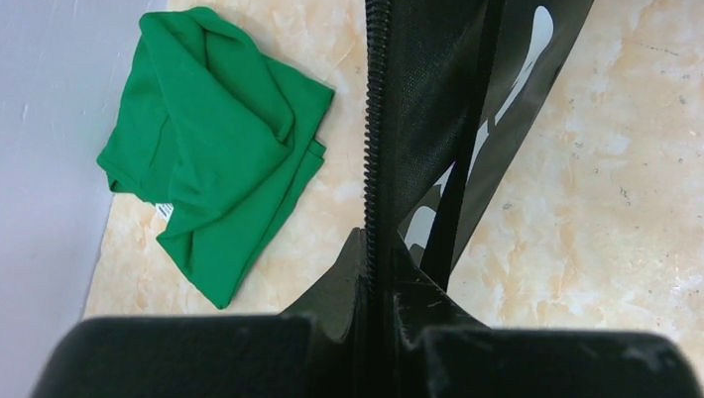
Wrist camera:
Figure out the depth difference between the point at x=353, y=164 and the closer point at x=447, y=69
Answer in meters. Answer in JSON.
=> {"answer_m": 0.22}
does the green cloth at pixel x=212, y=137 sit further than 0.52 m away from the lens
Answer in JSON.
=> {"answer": false}
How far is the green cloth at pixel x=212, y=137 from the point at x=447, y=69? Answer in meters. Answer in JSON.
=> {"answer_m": 0.28}
